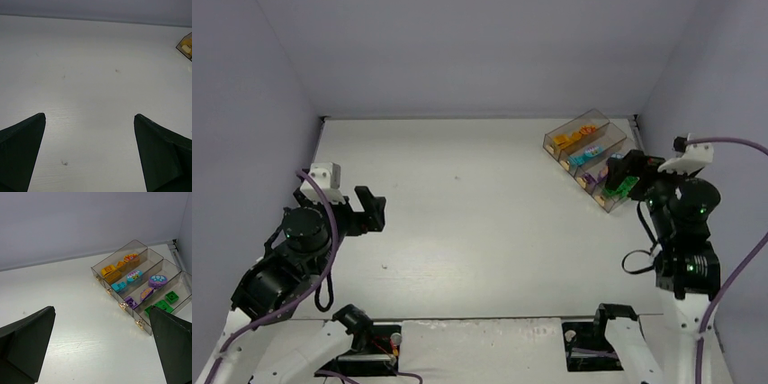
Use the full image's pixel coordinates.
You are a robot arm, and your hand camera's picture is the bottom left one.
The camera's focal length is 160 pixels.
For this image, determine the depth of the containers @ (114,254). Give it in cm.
About 63.5cm.

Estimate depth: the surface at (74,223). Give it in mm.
About 638mm.

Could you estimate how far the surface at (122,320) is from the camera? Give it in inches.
About 20.6in.

